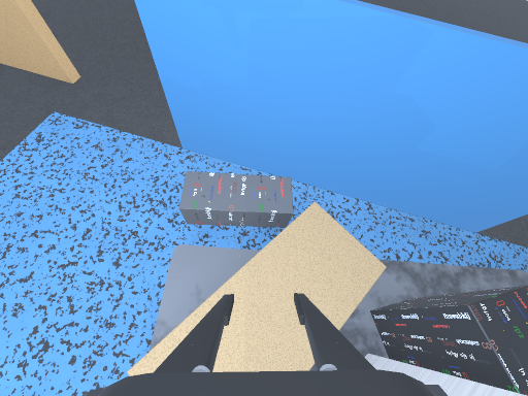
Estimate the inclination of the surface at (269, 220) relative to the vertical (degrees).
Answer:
0 degrees
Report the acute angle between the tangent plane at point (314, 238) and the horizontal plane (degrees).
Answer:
0 degrees
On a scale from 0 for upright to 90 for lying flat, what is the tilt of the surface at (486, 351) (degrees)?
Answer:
0 degrees
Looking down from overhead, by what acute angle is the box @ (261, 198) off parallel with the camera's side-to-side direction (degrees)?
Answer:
0 degrees
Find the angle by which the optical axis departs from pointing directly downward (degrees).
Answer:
28 degrees
